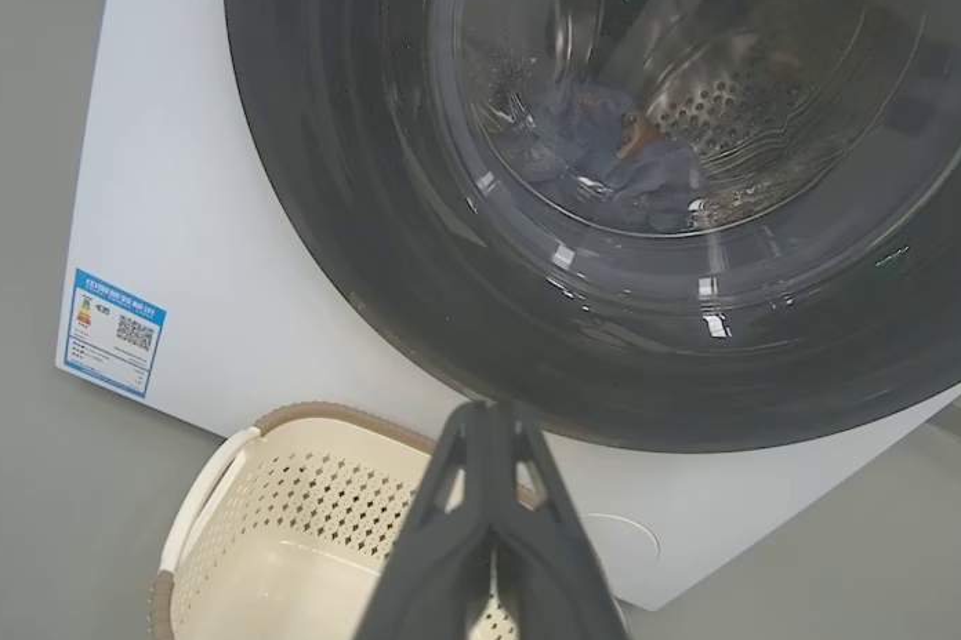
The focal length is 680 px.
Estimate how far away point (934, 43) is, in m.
0.334
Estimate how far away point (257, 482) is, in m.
0.475
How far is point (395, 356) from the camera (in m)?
0.477
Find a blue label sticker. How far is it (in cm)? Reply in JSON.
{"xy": [115, 322], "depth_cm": 48.6}
